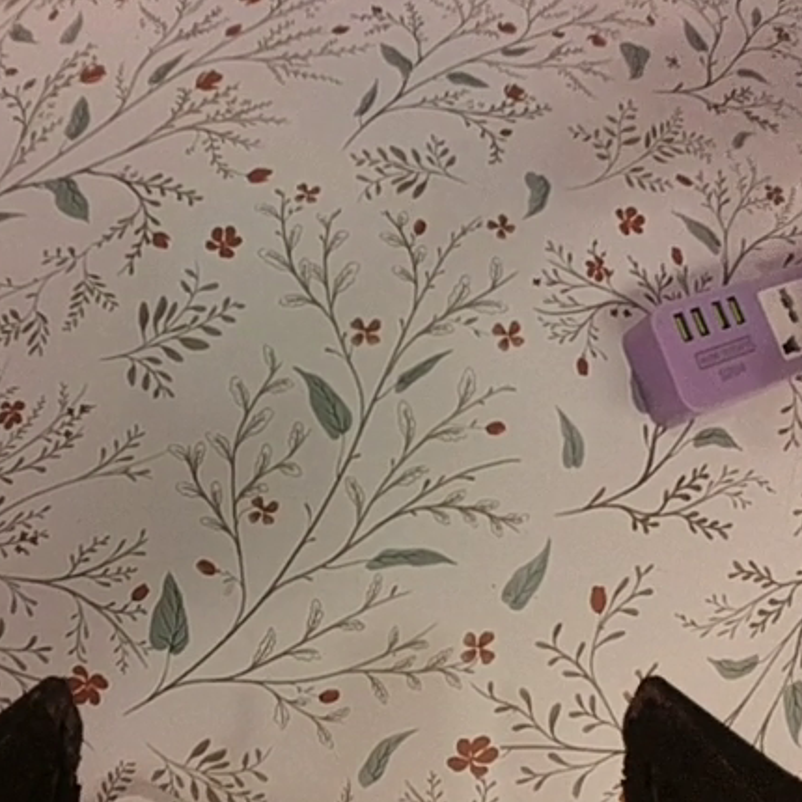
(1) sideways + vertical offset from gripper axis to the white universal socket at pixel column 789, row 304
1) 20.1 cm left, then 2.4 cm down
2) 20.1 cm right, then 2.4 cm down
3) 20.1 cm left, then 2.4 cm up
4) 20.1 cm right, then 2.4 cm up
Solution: 4
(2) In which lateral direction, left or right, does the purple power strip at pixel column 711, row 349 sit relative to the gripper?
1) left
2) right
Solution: 2
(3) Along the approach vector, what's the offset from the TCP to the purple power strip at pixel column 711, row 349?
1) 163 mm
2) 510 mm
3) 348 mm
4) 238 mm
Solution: 1
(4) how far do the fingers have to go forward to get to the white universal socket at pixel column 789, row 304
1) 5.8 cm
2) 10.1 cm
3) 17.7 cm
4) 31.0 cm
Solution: 3
